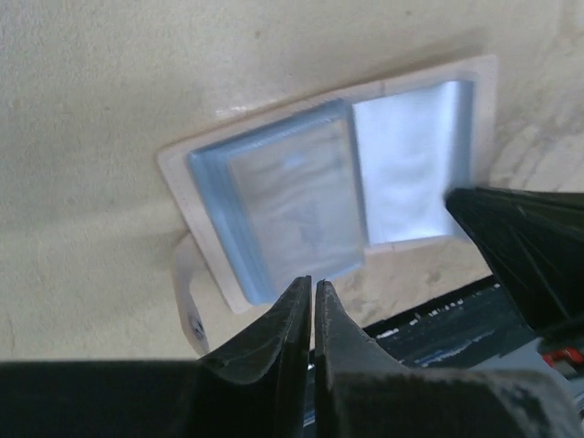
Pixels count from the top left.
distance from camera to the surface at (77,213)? 16.4 centimetres
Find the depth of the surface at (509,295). 18.5 centimetres
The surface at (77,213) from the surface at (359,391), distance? 16.1 centimetres
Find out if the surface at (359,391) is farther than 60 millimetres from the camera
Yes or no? no
